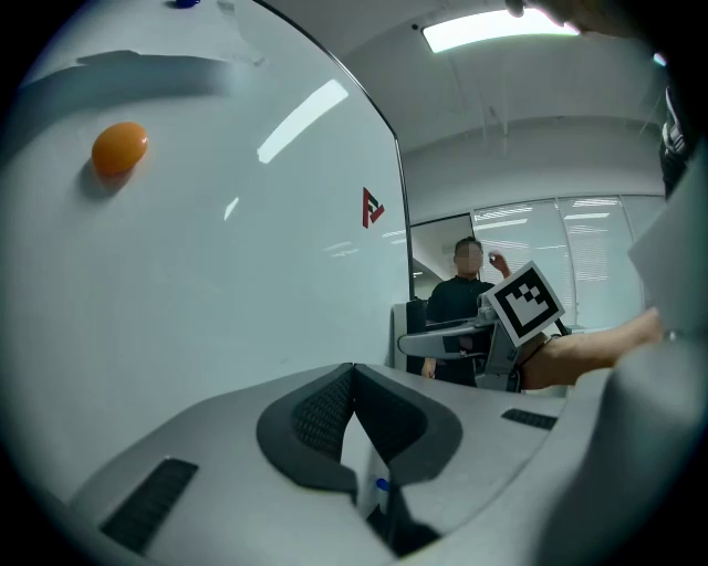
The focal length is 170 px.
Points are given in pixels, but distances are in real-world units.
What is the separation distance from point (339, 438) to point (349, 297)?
11.2 cm

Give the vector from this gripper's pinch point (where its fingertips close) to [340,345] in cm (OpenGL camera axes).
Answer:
(-2.0, -0.2, -3.3)

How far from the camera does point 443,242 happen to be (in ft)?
7.624

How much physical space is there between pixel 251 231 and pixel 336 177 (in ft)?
0.368

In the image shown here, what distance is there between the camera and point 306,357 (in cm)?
11.4

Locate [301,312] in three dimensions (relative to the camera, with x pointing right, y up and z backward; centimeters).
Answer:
(-3.7, -2.1, -11.4)

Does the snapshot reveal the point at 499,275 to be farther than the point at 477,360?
Yes

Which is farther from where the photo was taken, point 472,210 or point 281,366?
point 472,210

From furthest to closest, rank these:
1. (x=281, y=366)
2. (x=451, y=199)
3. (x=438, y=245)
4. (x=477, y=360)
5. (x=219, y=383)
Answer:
(x=438, y=245) → (x=451, y=199) → (x=477, y=360) → (x=281, y=366) → (x=219, y=383)

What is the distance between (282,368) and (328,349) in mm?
42

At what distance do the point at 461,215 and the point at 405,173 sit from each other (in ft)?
3.793

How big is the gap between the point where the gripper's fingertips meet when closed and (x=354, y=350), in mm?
52

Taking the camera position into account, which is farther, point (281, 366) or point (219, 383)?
point (281, 366)

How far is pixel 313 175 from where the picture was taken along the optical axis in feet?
0.424

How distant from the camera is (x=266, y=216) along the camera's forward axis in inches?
3.76

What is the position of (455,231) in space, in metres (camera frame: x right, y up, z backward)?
(1.441, 0.739, -2.117)

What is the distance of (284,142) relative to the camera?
0.343 feet

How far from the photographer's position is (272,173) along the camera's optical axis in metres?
0.098

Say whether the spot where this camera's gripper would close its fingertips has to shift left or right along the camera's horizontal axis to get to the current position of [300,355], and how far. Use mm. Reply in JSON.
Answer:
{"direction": "left", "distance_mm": 46}

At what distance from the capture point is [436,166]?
2.043 m

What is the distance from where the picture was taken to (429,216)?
2196 millimetres

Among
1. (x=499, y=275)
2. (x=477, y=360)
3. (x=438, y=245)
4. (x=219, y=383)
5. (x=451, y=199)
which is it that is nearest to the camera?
(x=219, y=383)

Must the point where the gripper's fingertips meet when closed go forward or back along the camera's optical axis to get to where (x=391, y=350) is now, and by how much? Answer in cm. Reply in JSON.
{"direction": "forward", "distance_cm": 11.7}

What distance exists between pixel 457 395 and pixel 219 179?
167 millimetres

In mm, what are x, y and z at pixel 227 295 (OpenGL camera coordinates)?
(-67, -7, -76)

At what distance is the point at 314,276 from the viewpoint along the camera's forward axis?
0.126 meters

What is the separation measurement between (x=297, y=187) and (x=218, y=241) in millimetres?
73
